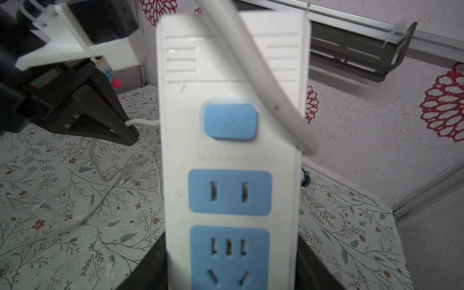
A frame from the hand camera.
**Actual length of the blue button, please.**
I make the blue button about 1.9 cm.

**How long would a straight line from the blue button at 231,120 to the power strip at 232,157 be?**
I get 1.3 cm.

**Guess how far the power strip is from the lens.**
6.1 cm, roughly.

